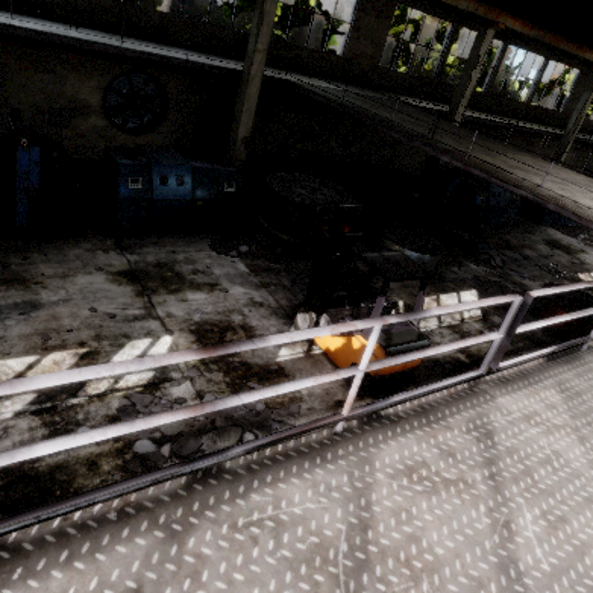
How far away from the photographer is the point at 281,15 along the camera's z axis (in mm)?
22485

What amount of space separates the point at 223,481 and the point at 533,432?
1.81 meters

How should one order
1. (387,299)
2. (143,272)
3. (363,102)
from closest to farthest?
(143,272) < (387,299) < (363,102)

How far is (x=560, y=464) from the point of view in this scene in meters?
2.67

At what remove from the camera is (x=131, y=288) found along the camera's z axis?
10.3m

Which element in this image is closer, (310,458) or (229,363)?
(310,458)

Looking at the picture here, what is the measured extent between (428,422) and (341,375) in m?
0.80

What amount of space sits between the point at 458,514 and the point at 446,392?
850 millimetres

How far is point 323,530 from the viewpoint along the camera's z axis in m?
2.01

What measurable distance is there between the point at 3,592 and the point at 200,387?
685 centimetres

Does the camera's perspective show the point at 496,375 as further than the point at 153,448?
No

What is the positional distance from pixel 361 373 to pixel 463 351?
9914 mm

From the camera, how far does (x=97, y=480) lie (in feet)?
21.5

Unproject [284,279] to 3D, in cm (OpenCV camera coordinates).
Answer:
(-30, -48, 1224)

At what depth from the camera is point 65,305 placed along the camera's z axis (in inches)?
366

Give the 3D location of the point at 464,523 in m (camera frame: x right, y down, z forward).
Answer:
(0.73, 0.96, 2.20)

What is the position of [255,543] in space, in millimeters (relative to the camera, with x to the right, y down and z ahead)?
(-147, 891, 1897)

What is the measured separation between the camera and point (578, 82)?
28.1 metres

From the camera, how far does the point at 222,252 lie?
1265cm

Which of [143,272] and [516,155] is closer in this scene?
[143,272]

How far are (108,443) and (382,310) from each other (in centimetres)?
491

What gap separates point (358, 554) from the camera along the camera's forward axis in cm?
196

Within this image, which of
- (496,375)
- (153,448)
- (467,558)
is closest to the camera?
(467,558)
